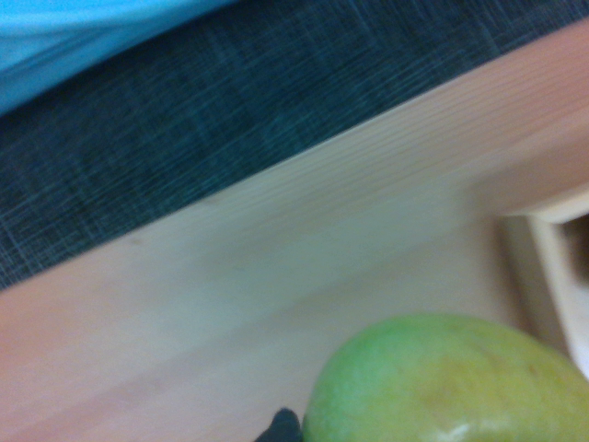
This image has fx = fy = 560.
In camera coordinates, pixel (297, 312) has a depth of 26 cm.
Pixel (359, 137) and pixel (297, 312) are 9 cm apart.
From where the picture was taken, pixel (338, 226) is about 26 cm away.
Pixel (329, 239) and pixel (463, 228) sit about 6 cm from each other.
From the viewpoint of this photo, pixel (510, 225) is 26 cm away.
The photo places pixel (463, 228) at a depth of 26 cm.
